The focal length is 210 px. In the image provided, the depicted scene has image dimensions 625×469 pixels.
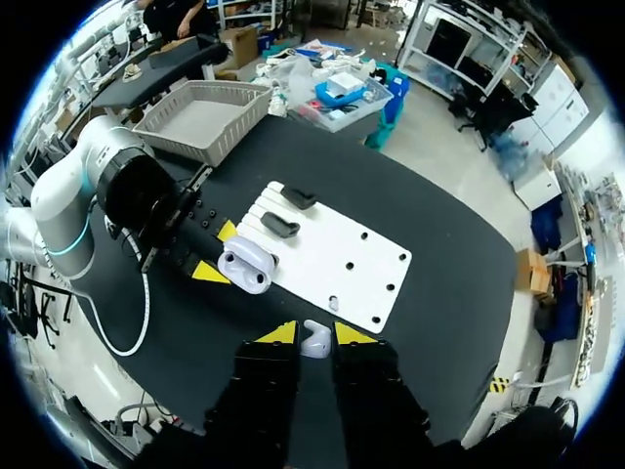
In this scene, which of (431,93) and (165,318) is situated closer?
(165,318)

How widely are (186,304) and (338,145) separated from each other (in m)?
0.45

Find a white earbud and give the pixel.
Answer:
(314,342)

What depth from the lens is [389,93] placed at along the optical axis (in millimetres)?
594

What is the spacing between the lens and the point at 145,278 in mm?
280

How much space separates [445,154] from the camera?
1568 mm

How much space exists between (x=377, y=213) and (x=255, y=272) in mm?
283

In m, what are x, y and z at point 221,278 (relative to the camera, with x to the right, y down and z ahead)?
(-0.086, 0.030, 0.169)

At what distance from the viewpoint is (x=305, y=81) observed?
0.74m

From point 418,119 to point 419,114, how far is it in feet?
0.42

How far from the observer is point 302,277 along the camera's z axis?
0.33 meters

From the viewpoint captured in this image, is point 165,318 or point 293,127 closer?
point 165,318

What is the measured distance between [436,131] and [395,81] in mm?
1168

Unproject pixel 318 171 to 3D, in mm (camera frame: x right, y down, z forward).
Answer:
(4, -150, 399)

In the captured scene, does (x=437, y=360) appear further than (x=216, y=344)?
Yes

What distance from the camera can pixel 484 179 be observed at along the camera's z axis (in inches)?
61.33

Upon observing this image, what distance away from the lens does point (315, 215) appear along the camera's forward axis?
359 mm

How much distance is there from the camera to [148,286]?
0.970 feet
